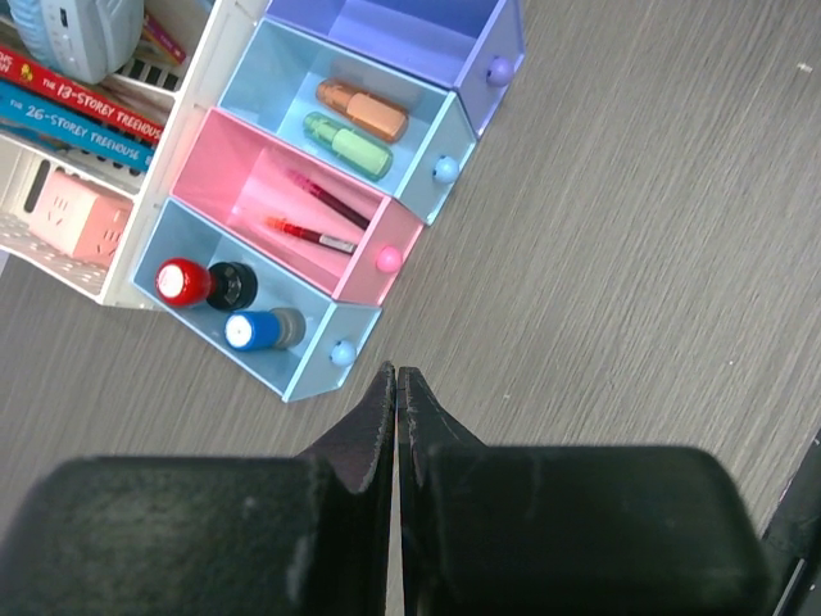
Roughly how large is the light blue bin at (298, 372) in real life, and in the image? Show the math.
Physical size ≈ 18.1 cm
Opposite edges: (142, 255), (351, 365)
Size in the image = √((351 - 142)² + (365 - 255)²) = 236 px
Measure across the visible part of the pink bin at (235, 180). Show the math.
Physical size ≈ 8.4 cm
Opposite edges: (270, 257), (319, 162)
Size in the image = √((319 - 270)² + (257 - 162)²) = 107 px
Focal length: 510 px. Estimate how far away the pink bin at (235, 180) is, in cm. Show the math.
Depth = focal length · physical size / size in the image = 510 · 8.4 / 107 = 40.0 cm
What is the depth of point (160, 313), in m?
0.46
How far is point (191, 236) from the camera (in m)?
0.41
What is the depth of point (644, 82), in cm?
34.5
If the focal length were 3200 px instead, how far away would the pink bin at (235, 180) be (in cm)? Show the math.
Depth = focal length · physical size / size in the image = 3200 · 8.4 / 107 = 251.2 cm
